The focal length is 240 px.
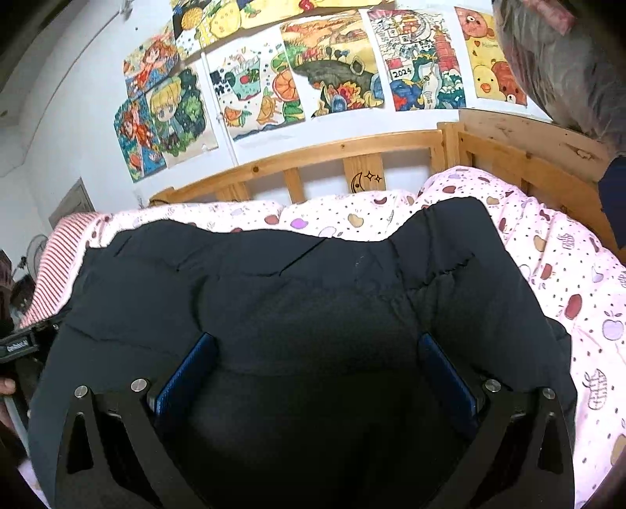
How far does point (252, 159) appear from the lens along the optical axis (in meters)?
0.75

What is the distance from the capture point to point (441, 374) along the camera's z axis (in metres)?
0.08

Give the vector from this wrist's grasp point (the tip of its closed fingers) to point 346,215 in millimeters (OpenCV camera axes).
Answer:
(32, -89, 123)

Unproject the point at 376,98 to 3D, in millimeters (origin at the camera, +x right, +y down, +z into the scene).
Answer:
(184, -503, 586)

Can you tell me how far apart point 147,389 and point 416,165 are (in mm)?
804

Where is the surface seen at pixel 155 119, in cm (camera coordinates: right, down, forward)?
(-61.7, -56.3, 65.6)

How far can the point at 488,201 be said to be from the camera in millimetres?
197

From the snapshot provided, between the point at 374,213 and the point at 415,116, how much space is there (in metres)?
0.59

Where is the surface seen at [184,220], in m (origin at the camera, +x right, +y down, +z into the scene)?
(-0.191, -0.066, 0.315)

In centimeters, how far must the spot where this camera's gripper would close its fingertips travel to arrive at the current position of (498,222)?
18.2

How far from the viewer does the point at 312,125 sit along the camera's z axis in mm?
662

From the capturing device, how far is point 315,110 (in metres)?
0.63

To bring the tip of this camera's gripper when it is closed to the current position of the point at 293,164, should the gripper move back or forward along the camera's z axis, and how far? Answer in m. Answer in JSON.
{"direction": "forward", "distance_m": 0.562}

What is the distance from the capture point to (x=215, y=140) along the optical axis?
28.06 inches

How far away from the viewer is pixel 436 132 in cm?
56.3

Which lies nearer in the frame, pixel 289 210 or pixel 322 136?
pixel 289 210

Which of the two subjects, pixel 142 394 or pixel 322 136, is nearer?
pixel 142 394

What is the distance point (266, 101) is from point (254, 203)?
21.27 inches

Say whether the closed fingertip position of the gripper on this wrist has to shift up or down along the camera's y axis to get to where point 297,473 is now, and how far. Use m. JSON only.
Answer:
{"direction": "down", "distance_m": 0.044}

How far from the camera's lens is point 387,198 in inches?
10.60

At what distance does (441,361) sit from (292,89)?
78.2 cm

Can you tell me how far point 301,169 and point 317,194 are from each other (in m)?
0.10

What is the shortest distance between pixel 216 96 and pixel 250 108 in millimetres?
138

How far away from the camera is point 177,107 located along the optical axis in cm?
63.1

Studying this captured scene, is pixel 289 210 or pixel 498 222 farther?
pixel 289 210

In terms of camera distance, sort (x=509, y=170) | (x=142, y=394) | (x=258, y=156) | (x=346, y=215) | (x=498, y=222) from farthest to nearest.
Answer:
(x=258, y=156) > (x=509, y=170) > (x=346, y=215) > (x=498, y=222) > (x=142, y=394)

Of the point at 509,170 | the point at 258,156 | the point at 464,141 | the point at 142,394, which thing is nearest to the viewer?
the point at 142,394
